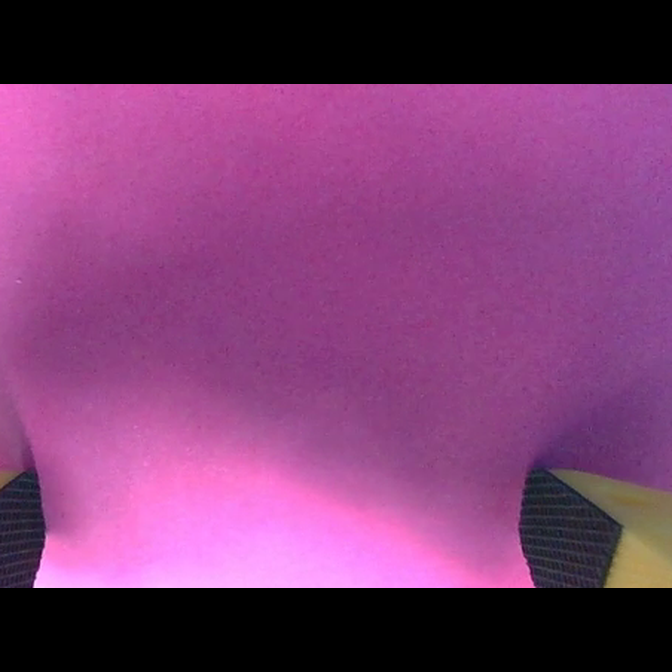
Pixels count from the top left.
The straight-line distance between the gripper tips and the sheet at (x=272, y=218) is 46 millimetres.
